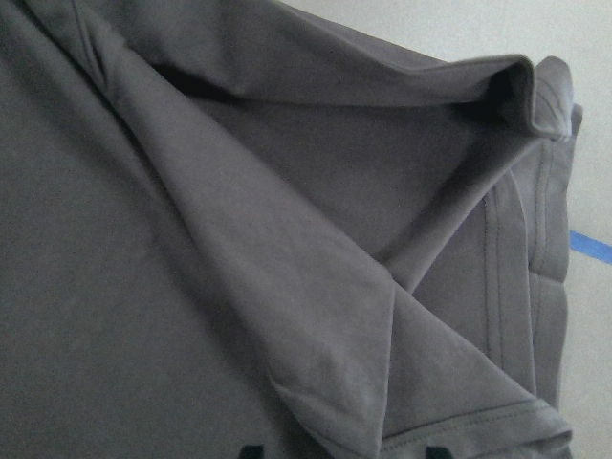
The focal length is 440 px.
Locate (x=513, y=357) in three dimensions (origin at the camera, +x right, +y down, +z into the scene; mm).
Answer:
(93, 58, 199)

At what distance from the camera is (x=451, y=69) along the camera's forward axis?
195mm

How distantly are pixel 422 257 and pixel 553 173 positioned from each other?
0.306 feet

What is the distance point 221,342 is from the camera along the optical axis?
0.590 ft

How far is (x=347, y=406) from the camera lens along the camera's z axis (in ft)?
0.551

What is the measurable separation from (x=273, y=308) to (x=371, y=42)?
0.488 ft

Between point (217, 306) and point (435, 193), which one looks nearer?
point (217, 306)

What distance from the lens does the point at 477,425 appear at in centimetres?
18.3

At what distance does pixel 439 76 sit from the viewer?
0.198 meters

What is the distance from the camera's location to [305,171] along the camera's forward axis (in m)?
0.207

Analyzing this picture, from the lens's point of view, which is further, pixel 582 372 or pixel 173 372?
pixel 582 372

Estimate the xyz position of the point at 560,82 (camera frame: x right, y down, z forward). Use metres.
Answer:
(0.123, -0.070, 0.214)

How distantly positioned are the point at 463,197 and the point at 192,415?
15.4 centimetres

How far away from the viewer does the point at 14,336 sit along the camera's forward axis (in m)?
0.166

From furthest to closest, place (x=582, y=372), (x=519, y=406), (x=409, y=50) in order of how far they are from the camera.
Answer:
(x=409, y=50) → (x=582, y=372) → (x=519, y=406)

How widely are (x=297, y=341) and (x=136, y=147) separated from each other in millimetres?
109

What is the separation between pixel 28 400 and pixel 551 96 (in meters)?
0.256

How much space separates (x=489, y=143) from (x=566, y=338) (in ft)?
0.335

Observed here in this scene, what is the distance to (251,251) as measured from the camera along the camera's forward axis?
18.1cm

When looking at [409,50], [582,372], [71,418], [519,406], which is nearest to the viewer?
[71,418]

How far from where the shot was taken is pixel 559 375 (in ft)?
0.668

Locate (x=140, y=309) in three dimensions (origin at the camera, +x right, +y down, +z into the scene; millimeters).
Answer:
(-67, 33, 177)
